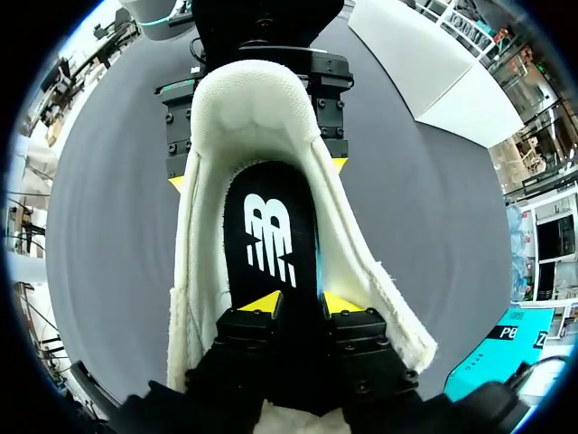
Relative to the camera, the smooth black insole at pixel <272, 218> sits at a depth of 0.11 m.
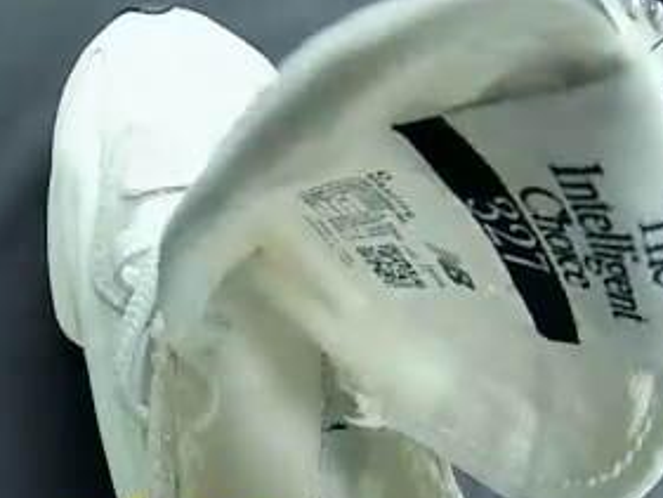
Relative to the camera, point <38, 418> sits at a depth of 0.15 m.
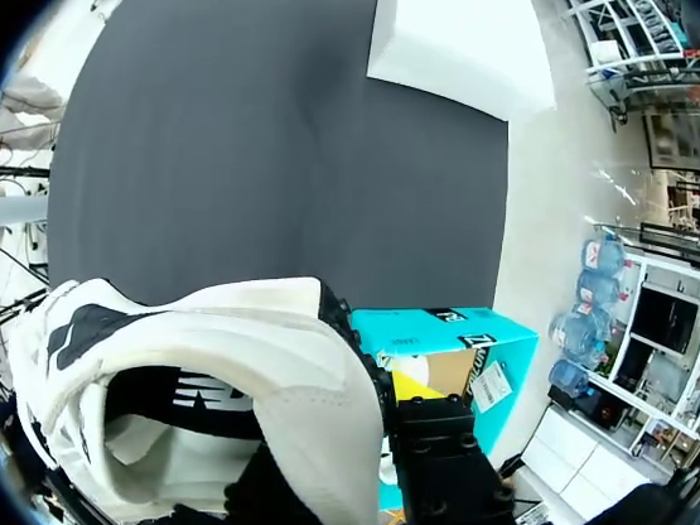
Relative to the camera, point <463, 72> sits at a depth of 0.29 m.
